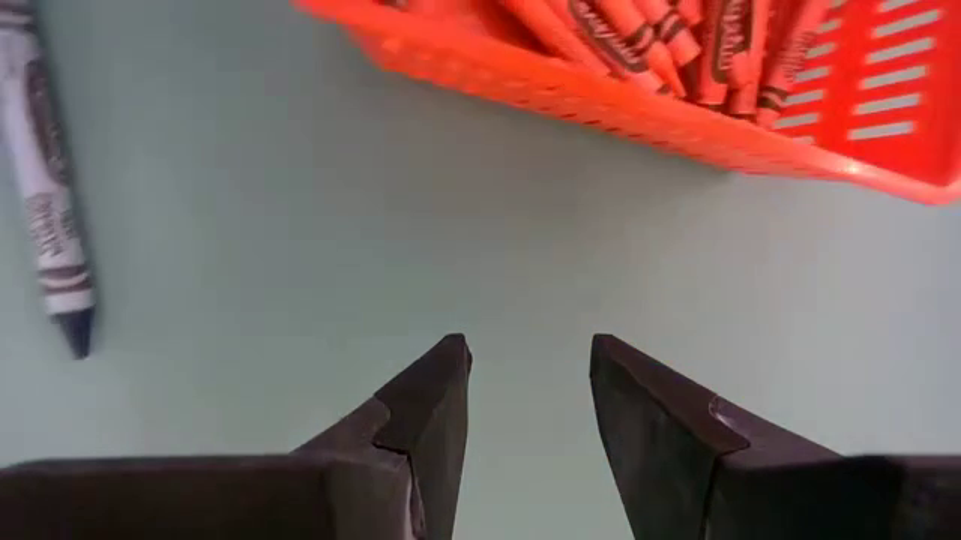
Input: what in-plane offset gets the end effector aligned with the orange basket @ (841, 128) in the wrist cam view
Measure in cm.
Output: right: 9.3, up: 4.8
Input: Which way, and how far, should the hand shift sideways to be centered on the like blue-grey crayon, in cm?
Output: left: 11.5
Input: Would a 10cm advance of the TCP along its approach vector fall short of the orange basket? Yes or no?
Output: no
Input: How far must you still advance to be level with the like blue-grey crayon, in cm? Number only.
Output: 1.7
